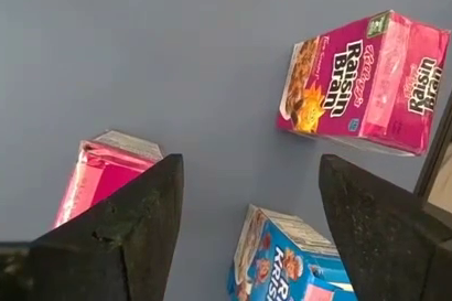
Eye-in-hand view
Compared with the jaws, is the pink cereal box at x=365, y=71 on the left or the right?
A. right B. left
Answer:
A
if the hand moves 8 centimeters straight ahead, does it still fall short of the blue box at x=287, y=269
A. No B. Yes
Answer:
A
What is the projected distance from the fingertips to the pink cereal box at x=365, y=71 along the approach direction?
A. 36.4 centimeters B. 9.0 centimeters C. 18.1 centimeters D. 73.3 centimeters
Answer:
B
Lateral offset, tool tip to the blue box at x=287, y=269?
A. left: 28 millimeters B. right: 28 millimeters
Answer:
B
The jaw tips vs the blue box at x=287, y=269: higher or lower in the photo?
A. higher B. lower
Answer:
A
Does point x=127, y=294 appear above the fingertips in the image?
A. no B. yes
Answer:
A
